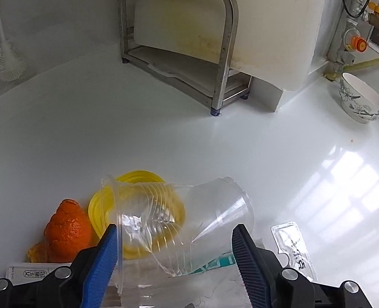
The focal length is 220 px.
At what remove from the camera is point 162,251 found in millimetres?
152

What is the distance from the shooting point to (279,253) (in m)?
0.131

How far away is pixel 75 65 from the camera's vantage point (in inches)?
12.25

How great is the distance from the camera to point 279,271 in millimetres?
74

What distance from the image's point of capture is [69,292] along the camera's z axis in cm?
5.9

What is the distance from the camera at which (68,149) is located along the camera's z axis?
225 millimetres

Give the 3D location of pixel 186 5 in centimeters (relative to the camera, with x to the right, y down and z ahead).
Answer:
(-0.1, -18.2, 22.8)

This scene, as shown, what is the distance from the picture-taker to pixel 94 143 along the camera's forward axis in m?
0.234

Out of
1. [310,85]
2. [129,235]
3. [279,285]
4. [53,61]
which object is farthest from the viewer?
[310,85]

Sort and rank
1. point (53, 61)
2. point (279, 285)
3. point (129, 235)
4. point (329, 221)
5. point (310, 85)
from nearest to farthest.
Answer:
point (279, 285)
point (129, 235)
point (329, 221)
point (53, 61)
point (310, 85)

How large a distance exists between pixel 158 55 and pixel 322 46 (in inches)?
13.06

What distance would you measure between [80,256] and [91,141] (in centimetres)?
17.8

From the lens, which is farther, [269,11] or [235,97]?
[235,97]

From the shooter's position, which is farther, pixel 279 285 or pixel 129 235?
pixel 129 235

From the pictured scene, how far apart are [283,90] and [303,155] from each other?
9.4cm

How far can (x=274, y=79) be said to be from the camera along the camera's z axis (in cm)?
21.1

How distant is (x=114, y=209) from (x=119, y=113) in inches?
5.80

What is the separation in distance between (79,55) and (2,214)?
26.8 cm

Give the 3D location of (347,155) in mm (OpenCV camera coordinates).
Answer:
(234, -5, 271)

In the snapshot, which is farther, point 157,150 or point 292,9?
point 157,150

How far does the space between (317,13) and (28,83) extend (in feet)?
1.238

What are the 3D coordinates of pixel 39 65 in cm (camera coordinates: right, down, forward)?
(-22.2, -14.3, 26.3)

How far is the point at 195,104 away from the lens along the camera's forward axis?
29.9 centimetres
